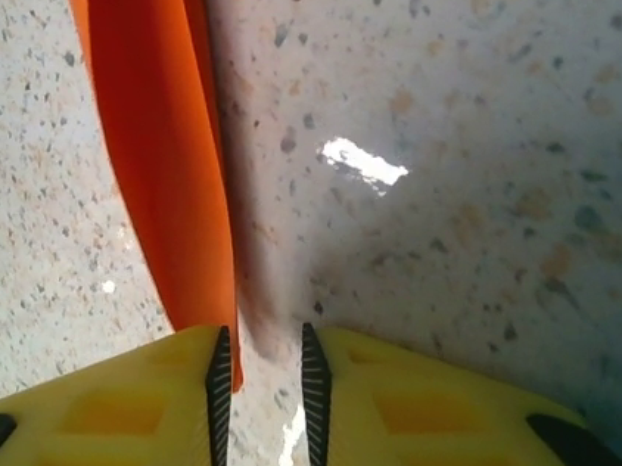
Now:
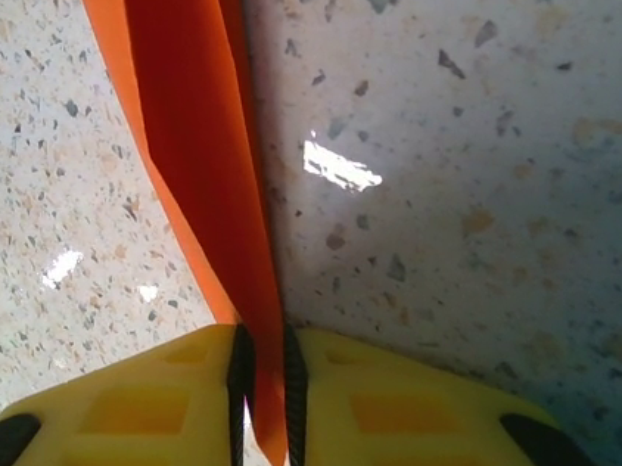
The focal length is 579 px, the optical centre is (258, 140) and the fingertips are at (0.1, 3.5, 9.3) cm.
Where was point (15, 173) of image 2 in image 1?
[27, 129]
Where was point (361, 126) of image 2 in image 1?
[301, 29]
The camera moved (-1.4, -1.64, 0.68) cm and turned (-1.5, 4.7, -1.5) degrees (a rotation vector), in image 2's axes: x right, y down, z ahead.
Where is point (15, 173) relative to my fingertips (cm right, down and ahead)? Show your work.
Match in image 1: (27, 129)
Lens distortion: small
Without the rotation = (27, 129) rotated by (1.5, -4.7, 1.5) degrees = (-30, 106)
Parallax in y = 106 − 173 = -67 px
Pixels from centre = 106 − 140 = -34 px
Depth = (focal length × move down − pixels from centre × move ahead) / parallax = (579 × (-1.64) − (-34) × 0.68) / (-67) = (-949.56 − (-23.12)) / (-67) = -926.44 / (-67) = 13.8 cm
Right of the camera = (x − centre x) × depth / focal length = (15 − 258) × 13.8 / 579 = -5.8 cm
Down from the camera = (y − centre y) × depth / focal length = (173 − 140) × 13.8 / 579 = 0.8 cm
Offset = (right, down, depth) − fingertips = (-5.8, 0.8, 13.8) − (0.1, 3.5, 9.3) = (-5.9, -2.7, 4.5) cm
Between the fingers? no
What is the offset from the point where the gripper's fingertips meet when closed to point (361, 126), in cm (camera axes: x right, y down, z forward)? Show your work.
Match in image 1: (301, 29)
Lens distortion: small
Without the rotation = (301, 29) rotated by (1.5, -4.7, 1.5) degrees = (257, 14)
Parallax in y = 14 − 126 = -112 px
Pixels from centre = 14 − 140 = -126 px
Depth = (focal length × move down − pixels from centre × move ahead) / parallax = (579 × (-1.64) − (-126) × 0.68) / (-112) = (-949.56 − (-85.68)) / (-112) = -863.88 / (-112) = 7.7 cm
Right of the camera = (x − centre x) × depth / focal length = (361 − 258) × 7.7 / 579 = 1.4 cm
Down from the camera = (y − centre y) × depth / focal length = (126 − 140) × 7.7 / 579 = -0.2 cm
Offset = (right, down, depth) − fingertips = (1.4, -0.2, 7.7) − (0.1, 3.5, 9.3) = (1.3, -3.7, -1.6) cm
Between the fingers? no
